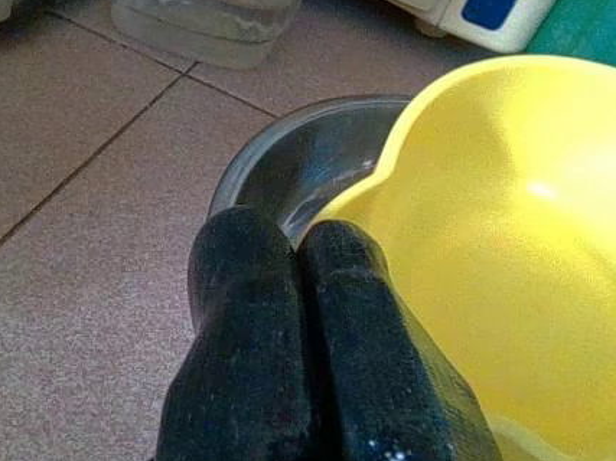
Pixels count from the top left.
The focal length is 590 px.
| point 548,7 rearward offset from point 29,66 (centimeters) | 5.2 |
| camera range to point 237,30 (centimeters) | 23.9 |
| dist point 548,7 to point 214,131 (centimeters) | 15.8 |
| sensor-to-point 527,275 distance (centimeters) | 17.6 |
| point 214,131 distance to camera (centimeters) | 21.5 |
